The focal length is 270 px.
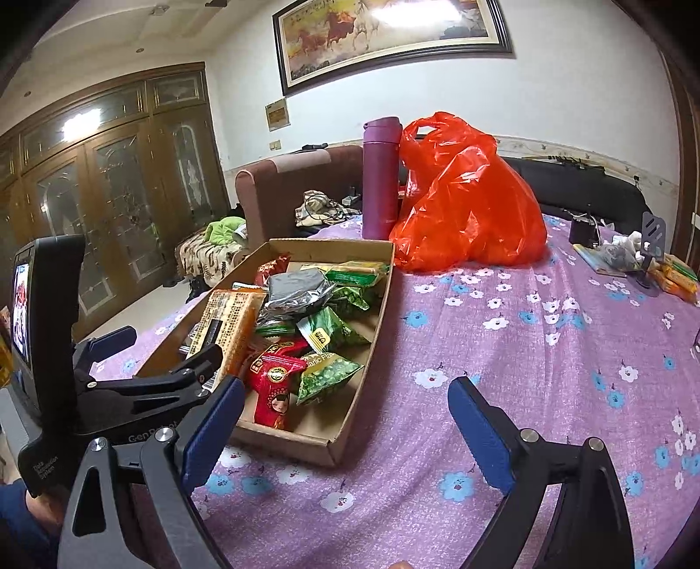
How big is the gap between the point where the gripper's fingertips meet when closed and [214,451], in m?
0.073

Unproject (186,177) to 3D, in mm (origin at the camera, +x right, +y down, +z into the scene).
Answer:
(-1900, -1480, 2543)

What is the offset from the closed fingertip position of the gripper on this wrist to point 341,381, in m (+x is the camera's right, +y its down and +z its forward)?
(-0.004, 0.019, 0.053)

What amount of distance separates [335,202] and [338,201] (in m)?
0.155

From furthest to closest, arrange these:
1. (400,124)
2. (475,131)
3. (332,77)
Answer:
(332,77) > (400,124) > (475,131)

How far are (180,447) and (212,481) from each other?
12.9 cm

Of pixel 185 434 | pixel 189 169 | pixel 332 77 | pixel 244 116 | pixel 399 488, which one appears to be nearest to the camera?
pixel 185 434

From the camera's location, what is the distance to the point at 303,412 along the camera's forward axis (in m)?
0.195

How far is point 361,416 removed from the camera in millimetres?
191

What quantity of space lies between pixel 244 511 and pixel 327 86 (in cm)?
242.0

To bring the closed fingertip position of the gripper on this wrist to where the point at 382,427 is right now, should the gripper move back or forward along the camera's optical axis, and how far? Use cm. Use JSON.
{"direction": "forward", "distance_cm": 5.0}

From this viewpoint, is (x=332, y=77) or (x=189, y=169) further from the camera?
(x=189, y=169)

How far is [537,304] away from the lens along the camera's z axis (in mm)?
259

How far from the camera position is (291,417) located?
7.57 inches

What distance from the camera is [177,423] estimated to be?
0.106 m

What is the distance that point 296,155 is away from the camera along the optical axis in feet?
4.566

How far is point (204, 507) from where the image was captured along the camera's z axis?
0.126 m

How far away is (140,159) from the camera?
197.5 centimetres

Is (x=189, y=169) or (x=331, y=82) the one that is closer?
(x=331, y=82)

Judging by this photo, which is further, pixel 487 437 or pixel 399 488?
pixel 399 488

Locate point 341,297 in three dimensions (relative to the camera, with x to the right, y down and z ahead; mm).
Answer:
(-4, -4, 273)

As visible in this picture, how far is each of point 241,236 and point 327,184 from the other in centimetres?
63.5

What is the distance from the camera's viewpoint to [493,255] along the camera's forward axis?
13.25 inches

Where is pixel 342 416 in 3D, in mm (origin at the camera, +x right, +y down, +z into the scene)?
(-2, 86, 190)

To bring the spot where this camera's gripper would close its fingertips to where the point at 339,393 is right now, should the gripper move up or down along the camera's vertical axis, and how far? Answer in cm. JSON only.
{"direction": "down", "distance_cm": 3.7}

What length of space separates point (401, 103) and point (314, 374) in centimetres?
195.7

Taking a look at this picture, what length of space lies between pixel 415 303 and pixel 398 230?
0.142 meters
